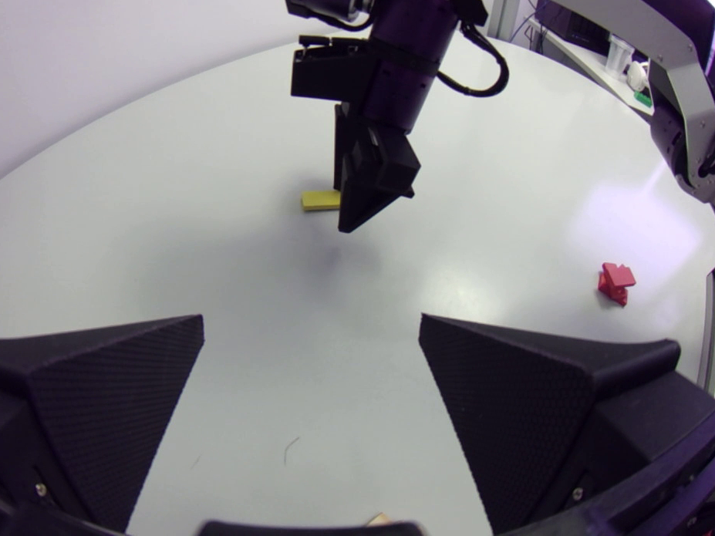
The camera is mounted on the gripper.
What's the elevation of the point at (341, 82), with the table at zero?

It's 13.6 centimeters up.

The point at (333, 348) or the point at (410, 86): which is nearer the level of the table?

The point at (333, 348) is lower.

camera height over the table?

It's 24.6 centimeters up.

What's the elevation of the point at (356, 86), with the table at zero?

Its height is 13.4 centimeters.

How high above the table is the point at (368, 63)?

It's 15.2 centimeters up.

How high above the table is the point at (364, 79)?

It's 14.0 centimeters up.

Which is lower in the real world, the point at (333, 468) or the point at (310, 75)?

The point at (333, 468) is lower.

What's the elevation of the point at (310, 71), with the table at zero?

It's 14.4 centimeters up.

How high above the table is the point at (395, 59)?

It's 15.8 centimeters up.

